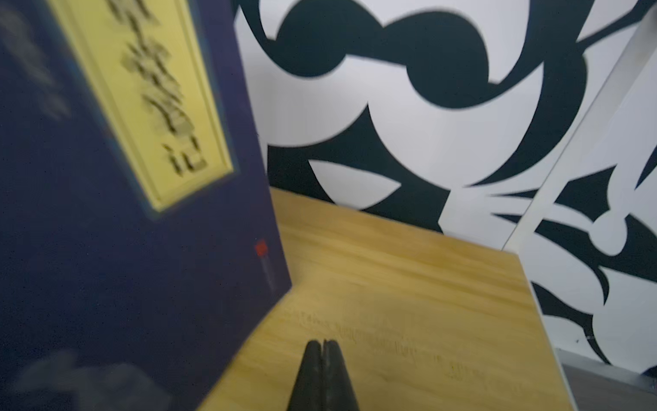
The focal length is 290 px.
Which one is closer up, the spot at pixel (642, 395) or the spot at pixel (276, 378)?
the spot at pixel (276, 378)
Which one is closer up, the spot at pixel (362, 32) or the spot at pixel (294, 147)?
the spot at pixel (362, 32)
Which one is closer up, the spot at pixel (463, 76) or the spot at pixel (279, 322)?
the spot at pixel (279, 322)
What's the camera's distance to the spot at pixel (477, 38)?
25 centimeters
